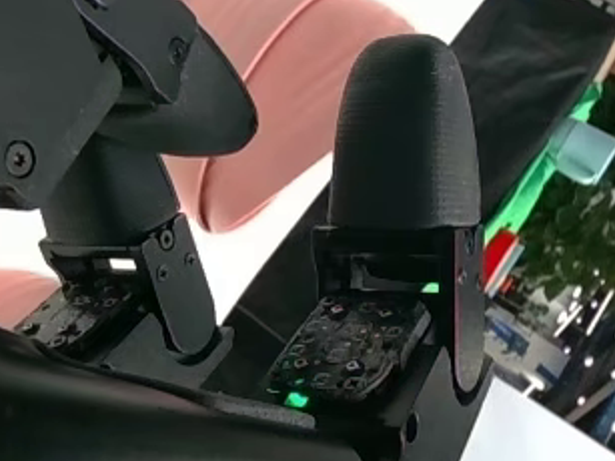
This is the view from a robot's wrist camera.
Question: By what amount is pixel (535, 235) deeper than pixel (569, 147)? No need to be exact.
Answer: 2724mm.

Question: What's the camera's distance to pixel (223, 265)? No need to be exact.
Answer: 589mm.

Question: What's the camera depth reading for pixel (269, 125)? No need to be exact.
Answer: 326mm.

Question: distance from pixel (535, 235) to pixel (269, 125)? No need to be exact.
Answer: 3715mm.

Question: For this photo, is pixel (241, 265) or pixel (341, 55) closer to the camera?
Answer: Pixel (341, 55).

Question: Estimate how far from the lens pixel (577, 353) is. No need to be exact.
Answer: 5426mm.

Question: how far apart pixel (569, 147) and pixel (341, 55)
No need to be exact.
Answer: 899mm.

